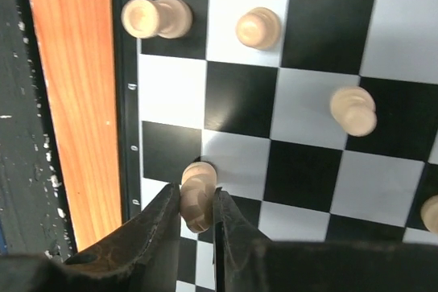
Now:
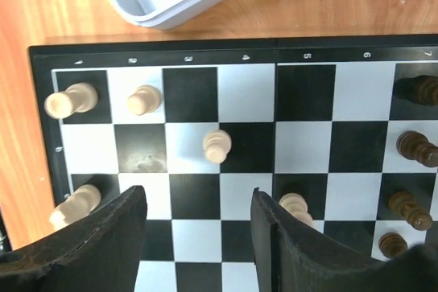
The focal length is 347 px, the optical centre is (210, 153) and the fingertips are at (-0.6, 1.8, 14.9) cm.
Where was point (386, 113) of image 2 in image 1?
out of view
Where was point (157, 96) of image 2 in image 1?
[276, 25]
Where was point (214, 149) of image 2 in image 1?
[357, 113]
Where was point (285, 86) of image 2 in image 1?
out of view
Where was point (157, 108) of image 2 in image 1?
[273, 44]
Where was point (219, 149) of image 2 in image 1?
[368, 113]
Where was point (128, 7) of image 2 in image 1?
out of view
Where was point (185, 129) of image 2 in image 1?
[307, 80]
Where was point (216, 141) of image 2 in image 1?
[359, 102]
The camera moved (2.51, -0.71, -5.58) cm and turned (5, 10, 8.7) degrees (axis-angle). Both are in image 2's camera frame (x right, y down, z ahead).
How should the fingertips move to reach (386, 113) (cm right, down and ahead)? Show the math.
Same point in image 1: out of view, so can't triangulate
Estimated depth ≈ 19.3 cm
Right of the camera = (x − centre x) × depth ÷ focal length = (386 − 210) × 19.3 ÷ 347 = 9.8 cm
Down from the camera = (y − centre y) × depth ÷ focal length = (113 − 153) × 19.3 ÷ 347 = -2.2 cm
From the fingertips = (right, down, depth) − fingertips = (9.8, -2.2, 19.3) − (-0.6, 1.8, 14.9) = (10.4, -4.0, 4.4) cm
Is that point where the fingertips would close? no
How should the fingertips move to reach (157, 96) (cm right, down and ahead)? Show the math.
Same point in image 1: (276, 25)
Lens distortion: small
With the camera's turn undone = (276, 25) rotated by (-5, -10, -8.7) degrees = (197, 56)
Parallax in x = 197 − 157 = 40 px
Pixels from centre = 197 − 210 = -13 px
Depth = (focal length × move right − pixels from centre × move ahead) ÷ parallax = (347 × 2.51 − (-13) × (-5.58)) ÷ 40 = (870.97 − 72.54) ÷ 40 = 798.43 ÷ 40 = 20.0 cm
Right of the camera = (x − centre x) × depth ÷ focal length = (157 − 210) × 20.0 ÷ 347 = -3.1 cm
Down from the camera = (y − centre y) × depth ÷ focal length = (96 − 153) × 20.0 ÷ 347 = -3.3 cm
From the fingertips = (right, down, depth) − fingertips = (-3.1, -3.3, 20.0) − (-0.6, 1.8, 14.9) = (-2.5, -5.1, 5.1) cm
Is that point where the fingertips would close? no
